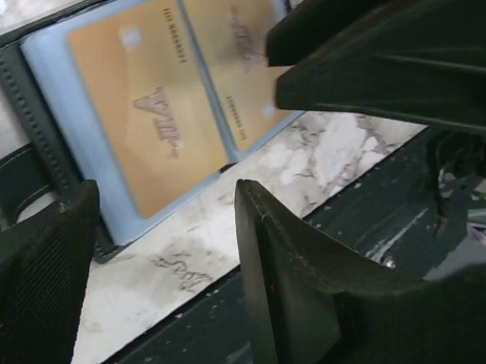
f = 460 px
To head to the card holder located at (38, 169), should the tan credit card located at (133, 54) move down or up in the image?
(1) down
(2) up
(1)
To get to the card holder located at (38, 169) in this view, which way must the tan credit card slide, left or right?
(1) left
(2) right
(1)
